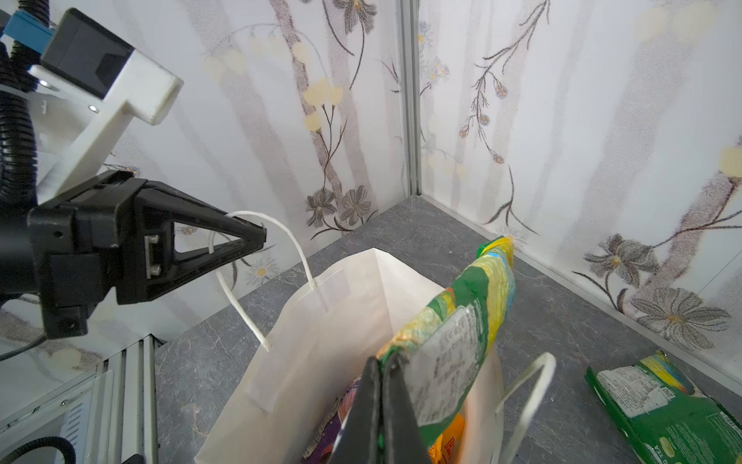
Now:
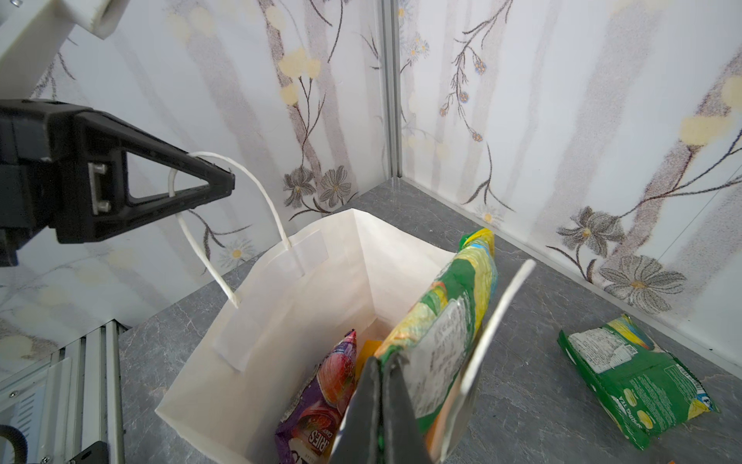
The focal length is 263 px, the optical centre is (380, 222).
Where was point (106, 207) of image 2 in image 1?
[157, 270]
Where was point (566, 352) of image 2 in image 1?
[594, 391]
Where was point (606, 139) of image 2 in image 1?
[637, 167]
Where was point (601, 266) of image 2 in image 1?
[633, 296]
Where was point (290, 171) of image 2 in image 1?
[312, 193]
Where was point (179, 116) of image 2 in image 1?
[212, 148]
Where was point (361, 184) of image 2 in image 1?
[381, 202]
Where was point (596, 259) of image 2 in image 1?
[627, 288]
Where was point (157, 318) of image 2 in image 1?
[189, 334]
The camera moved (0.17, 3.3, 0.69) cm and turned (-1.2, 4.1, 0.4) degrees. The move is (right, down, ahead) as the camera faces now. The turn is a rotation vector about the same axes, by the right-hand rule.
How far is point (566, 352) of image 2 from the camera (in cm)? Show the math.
In image 1: (594, 391)
Lens distortion: small, but non-square pixels can throw off triangulation
Depth: about 39.6 cm
